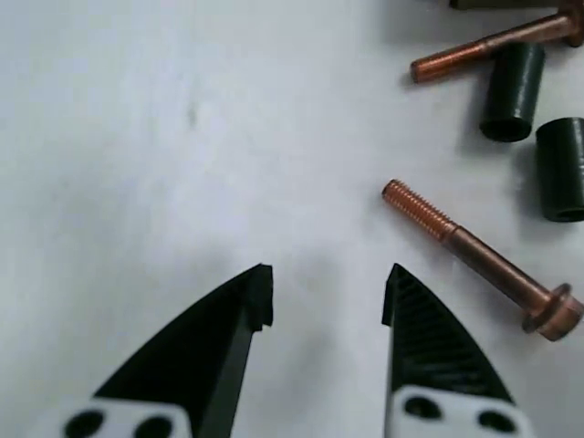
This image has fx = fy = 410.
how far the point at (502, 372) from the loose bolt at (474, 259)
0.038 m

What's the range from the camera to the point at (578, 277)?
Around 0.142 m.

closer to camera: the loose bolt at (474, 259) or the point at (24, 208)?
The nearer one is the loose bolt at (474, 259).

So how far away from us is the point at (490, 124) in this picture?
It's 0.157 m away.

